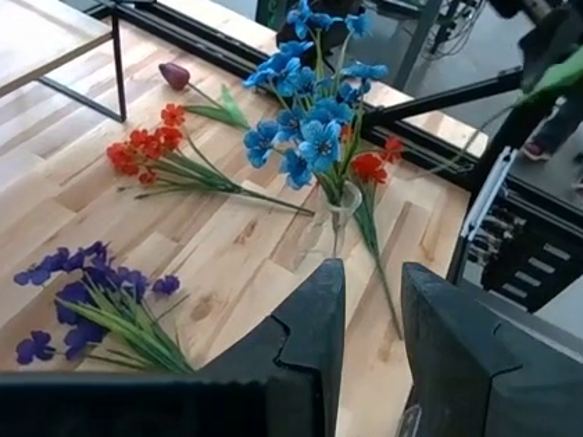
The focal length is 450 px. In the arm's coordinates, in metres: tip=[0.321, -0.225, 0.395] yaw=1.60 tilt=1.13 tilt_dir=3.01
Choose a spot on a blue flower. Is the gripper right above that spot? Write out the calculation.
Blue flower: pixel (321, 146)
Where the gripper would land: below the image
Gap right in the image ≈ 0.012 m
Gap up in the image ≈ 0.182 m
Image right, in the arm's axes = (cos(yaw), sin(yaw)) = (cos(1.60), sin(1.60)) = (-0.029, 1.000)
Image up, in the arm's axes = (-sin(yaw), cos(yaw)) = (-1.000, -0.029)
Move = gap right × image right + gap up × image up = 0.012 × (-0.029, 1.000) + 0.182 × (-1.000, -0.029) = (-0.182, 0.007) m
New position = tip + move = (0.321, -0.225) + (-0.182, 0.007) = (0.139, -0.218) m
Length of the move = √((-0.182)² + 0.007²) = 0.182 m
Lined up (within 0.02 m)? 0.182 ≥ 0.02, so no
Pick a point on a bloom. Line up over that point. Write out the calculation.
Bloom: pixel (293, 165)
Where the gripper would land: below the image
Gap right in the image ≈ 0.000 m
Gap up in the image ≈ 0.192 m
Image right, in the arm's axes = (cos(yaw), sin(yaw)) = (cos(1.60), sin(1.60)) = (-0.029, 1.000)
Image up, in the arm's axes = (-sin(yaw), cos(yaw)) = (-1.000, -0.029)
Move = gap right × image right + gap up × image up = 0.000 × (-0.029, 1.000) + 0.192 × (-1.000, -0.029) = (-0.192, -0.006) m
New position = tip + move = (0.321, -0.225) + (-0.192, -0.006) = (0.129, -0.231) m
Length of the move = √((-0.192)² + (-0.006)²) = 0.192 m
Lined up before the move (within 0.02 m)? 0.192 ≥ 0.02, so no
